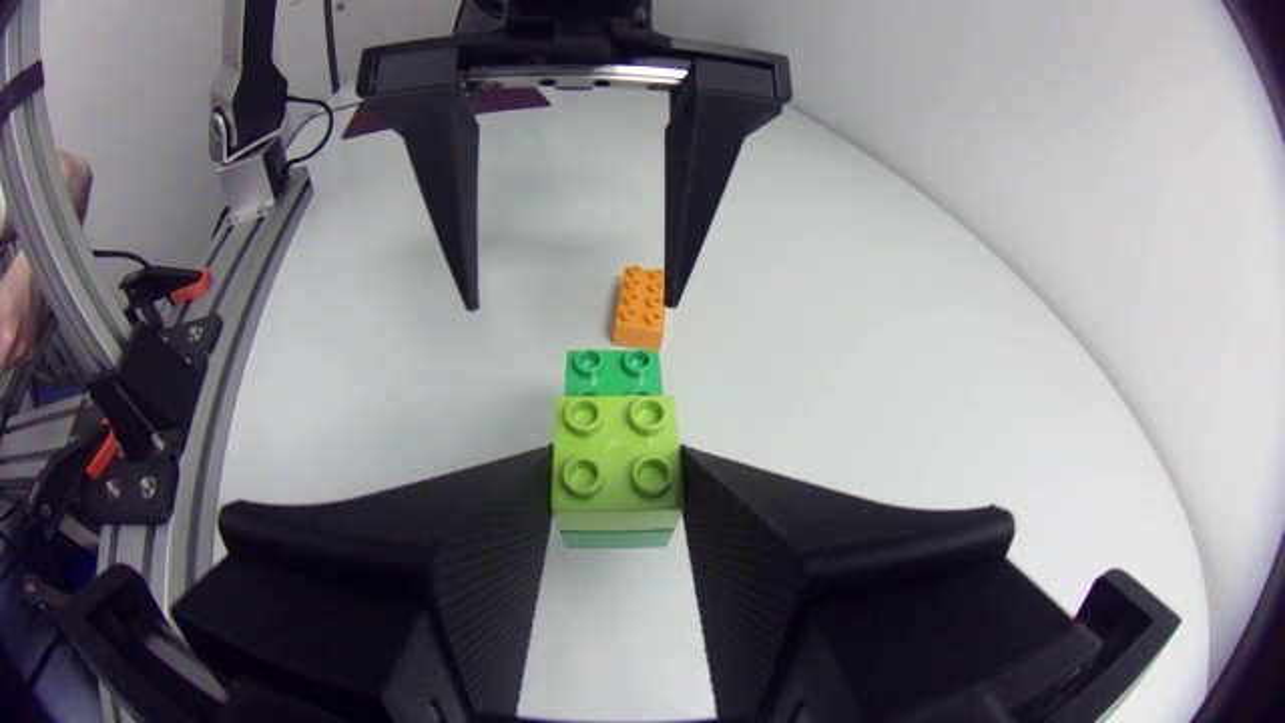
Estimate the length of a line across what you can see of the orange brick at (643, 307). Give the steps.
True size ≈ 3.3 cm
Edges: (616, 304), (666, 310)
Size in the image = √((666 − 616)² + (310 − 304)²) = 50 px
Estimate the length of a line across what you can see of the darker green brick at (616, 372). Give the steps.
True size ≈ 3.0 cm
Edges: (567, 372), (659, 372)
Size in the image = 659 − 567 = 92 px
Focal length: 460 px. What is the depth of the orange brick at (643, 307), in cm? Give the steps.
Distance = focal length × true size ÷ size in the image = 460 × 3.3 ÷ 50 = 30.4 cm
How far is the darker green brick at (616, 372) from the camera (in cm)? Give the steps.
Distance = focal length × true size ÷ size in the image = 460 × 3.0 ÷ 92 = 15.0 cm
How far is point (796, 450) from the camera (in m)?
0.252
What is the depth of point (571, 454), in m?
0.115
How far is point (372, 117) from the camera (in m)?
0.640
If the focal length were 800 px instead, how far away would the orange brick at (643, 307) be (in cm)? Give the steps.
Distance = focal length × true size ÷ size in the image = 800 × 3.3 ÷ 50 = 52.8 cm
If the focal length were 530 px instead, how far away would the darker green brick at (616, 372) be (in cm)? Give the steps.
Distance = focal length × true size ÷ size in the image = 530 × 3.0 ÷ 92 = 17.3 cm
